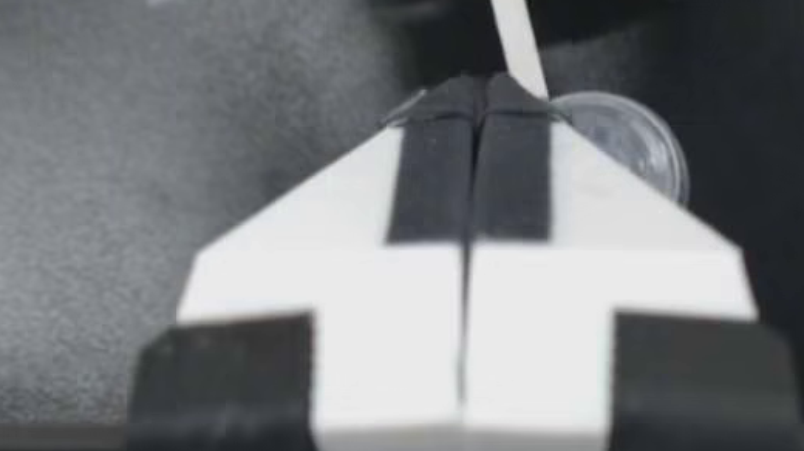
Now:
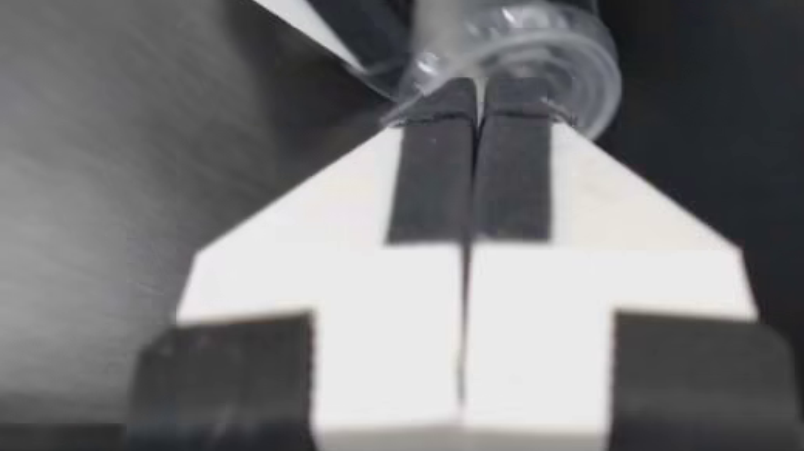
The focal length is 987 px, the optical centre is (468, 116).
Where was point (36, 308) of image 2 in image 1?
[147, 329]
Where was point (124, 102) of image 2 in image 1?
[248, 160]
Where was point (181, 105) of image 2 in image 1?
[300, 170]
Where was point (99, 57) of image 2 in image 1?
[229, 118]
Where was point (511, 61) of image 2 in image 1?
hidden
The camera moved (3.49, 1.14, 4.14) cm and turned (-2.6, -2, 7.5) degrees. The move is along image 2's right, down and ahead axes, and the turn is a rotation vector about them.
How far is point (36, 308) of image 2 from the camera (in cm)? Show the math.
Same point in image 1: (147, 329)
Lens distortion: small
Without the rotation = (147, 329) rotated by (2.6, 2, -7.5) degrees = (214, 318)
Shift in x = 214 - 36 = 178 px
Pixels from centre = 214 - 468 = -254 px
Depth = (focal length × move right - pixels from centre × move ahead) / shift = (987 × 3.49 - (-254) × 4.14) / 178 = (3444.63 - (-1051.56)) / 178 = 4496.19 / 178 = 25.3 cm
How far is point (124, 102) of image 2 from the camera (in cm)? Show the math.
Same point in image 1: (248, 160)
Lens distortion: small
Without the rotation = (248, 160) rotated by (2.6, 2, -7.5) degrees = (289, 141)
Shift in x = 289 - 124 = 165 px
Pixels from centre = 289 - 468 = -179 px
Depth = (focal length × move right - pixels from centre × move ahead) / shift = (987 × 3.49 - (-179) × 4.14) / 165 = (3444.63 - (-741.06)) / 165 = 4185.69 / 165 = 25.4 cm
